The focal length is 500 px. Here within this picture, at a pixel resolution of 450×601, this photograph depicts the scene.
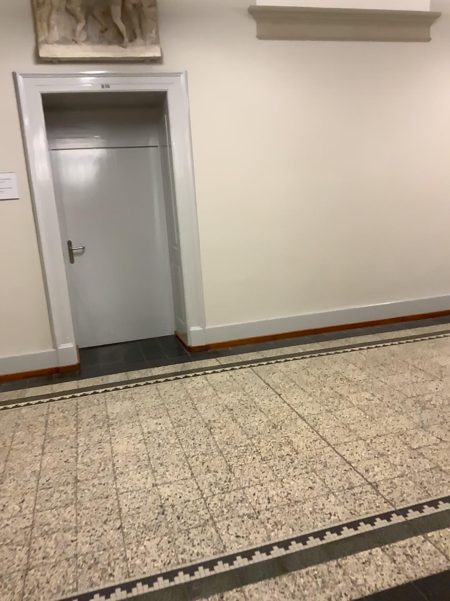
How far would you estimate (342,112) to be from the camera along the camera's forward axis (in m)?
4.80

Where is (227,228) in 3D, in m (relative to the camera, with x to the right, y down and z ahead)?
(0.03, -0.62, 4.70)

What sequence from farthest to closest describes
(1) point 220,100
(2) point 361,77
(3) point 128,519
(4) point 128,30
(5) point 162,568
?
(2) point 361,77
(1) point 220,100
(4) point 128,30
(3) point 128,519
(5) point 162,568

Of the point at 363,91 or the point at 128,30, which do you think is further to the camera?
the point at 363,91

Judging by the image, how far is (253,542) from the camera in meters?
2.11

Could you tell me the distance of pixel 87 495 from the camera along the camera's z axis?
2.53m

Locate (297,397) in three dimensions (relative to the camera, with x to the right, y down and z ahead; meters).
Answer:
(0.53, 0.73, 3.56)

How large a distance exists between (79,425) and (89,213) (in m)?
2.32

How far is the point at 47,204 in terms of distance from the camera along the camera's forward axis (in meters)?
4.13

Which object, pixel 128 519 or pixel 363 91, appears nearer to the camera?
pixel 128 519

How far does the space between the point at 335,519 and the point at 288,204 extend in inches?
126

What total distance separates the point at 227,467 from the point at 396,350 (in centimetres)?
231

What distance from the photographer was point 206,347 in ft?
15.6

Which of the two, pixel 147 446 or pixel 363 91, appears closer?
pixel 147 446

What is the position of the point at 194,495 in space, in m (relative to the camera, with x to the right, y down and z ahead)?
(-0.15, 1.00, 2.47)

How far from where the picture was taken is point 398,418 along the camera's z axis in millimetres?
3133

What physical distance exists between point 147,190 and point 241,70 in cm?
143

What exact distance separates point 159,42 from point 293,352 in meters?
2.94

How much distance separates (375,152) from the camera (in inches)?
194

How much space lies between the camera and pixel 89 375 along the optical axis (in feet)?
13.9

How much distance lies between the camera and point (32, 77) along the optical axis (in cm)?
396

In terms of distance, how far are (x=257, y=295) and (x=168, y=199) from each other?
1.29 m

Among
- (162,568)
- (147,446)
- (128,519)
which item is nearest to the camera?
(162,568)
